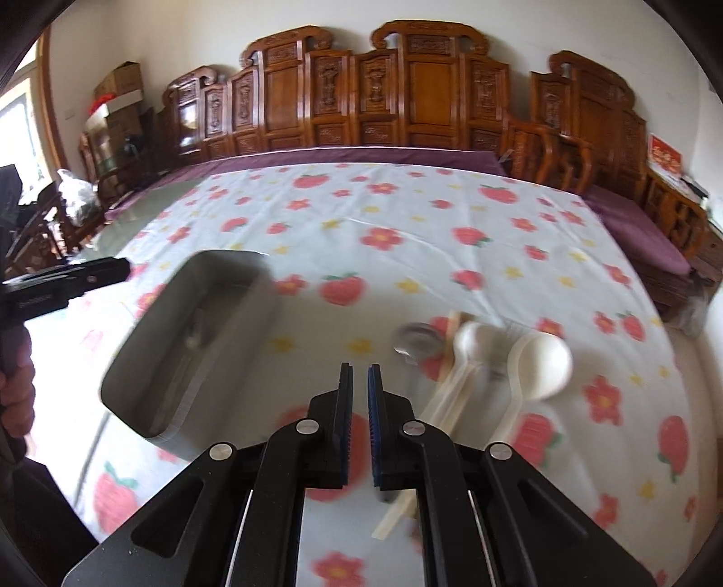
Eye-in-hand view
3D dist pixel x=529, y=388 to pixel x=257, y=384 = 23.8 cm
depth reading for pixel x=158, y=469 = 16.4 cm
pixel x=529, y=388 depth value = 20.2 cm
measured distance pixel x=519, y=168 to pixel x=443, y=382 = 88.1 cm
